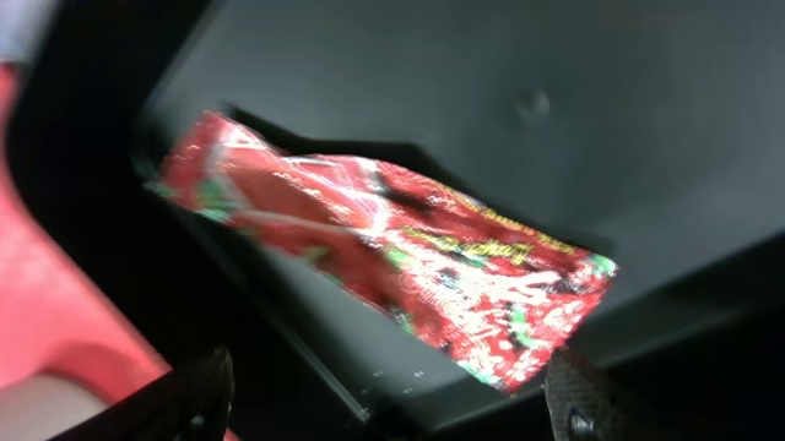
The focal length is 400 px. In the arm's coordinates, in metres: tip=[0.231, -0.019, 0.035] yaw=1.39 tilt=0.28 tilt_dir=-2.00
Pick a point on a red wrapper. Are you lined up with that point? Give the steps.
Red wrapper: at (488, 288)
Going straight down, the gripper lands at: (418, 290)
Offset right in the picture ≈ 0.022 m
Offset up in the picture ≈ 0.004 m
Picture right, in the arm's axes = (cos(yaw), sin(yaw)) = (cos(1.39), sin(1.39)) = (0.180, 0.984)
Picture up, in the arm's axes = (-sin(yaw), cos(yaw)) = (-0.984, 0.180)
Move = offset right · picture right + offset up · picture up = 0.022 · (0.180, 0.984) + 0.004 · (-0.984, 0.180) = (0.000, 0.022) m
Goal = tip + move = (0.231, -0.019) + (0.000, 0.022) = (0.231, 0.003) m
Length of the move = √(0.000² + 0.022²) = 0.022 m
Lined up (within 0.02 m)? 0.022 ≥ 0.02, so no
